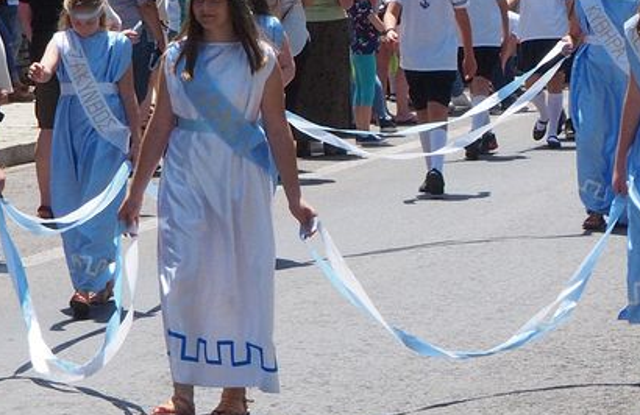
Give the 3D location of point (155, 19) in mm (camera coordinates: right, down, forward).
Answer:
(-1072, -1225, 15114)

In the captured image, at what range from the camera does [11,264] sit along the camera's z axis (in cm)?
954

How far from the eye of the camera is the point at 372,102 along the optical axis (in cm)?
1714

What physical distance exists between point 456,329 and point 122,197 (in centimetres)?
184

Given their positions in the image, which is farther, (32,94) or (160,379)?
(32,94)

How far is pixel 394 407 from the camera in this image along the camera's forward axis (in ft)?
27.7

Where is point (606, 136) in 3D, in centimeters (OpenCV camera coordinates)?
(158, -39, 1274)

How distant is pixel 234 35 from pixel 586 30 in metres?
4.93

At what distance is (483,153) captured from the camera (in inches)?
634

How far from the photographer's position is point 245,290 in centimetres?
813

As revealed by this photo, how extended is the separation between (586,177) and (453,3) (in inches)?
96.8

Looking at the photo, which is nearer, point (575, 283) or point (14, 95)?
point (575, 283)

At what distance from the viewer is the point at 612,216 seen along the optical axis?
30.1ft

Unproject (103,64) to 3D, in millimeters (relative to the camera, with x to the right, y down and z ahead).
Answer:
(-996, -658, 10709)

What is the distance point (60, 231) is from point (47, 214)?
94.7 inches

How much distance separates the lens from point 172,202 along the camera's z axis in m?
8.19

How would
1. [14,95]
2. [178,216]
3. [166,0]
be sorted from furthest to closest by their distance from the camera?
[14,95], [166,0], [178,216]

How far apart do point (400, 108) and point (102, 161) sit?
8.10 meters

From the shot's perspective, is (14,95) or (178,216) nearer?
(178,216)

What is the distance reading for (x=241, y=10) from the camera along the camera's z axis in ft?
26.8

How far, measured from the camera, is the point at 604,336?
9.69 m

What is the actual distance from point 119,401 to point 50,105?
3724 millimetres

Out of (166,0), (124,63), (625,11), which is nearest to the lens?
(124,63)
